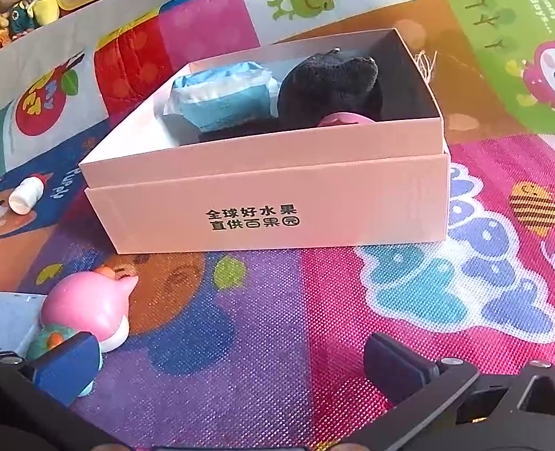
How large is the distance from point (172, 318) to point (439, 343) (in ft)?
0.420

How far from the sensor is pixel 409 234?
0.661ft

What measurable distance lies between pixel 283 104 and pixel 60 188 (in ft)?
0.837

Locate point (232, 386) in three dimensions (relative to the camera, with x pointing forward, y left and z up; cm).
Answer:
(15.9, 1.8, -6.7)

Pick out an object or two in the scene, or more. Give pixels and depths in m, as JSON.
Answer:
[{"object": "box", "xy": [269, 209], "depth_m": 0.206}, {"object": "mat", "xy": [334, 335], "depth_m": 0.171}]

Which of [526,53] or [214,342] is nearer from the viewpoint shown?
[214,342]

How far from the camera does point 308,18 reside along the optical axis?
1.227ft

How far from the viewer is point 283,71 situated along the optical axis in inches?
13.75

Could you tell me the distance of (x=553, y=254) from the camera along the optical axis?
17.5 centimetres

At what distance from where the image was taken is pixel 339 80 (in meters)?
0.225

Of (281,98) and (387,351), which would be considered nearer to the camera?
(387,351)

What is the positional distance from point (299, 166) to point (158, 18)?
34.1 centimetres

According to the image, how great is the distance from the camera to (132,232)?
235 mm

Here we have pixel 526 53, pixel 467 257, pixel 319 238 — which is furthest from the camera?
pixel 526 53

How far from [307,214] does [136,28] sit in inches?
14.30

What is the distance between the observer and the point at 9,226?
0.336 m

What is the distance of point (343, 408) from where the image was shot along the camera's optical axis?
0.141 meters

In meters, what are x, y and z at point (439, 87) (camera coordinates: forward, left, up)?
(0.338, -0.150, 0.125)
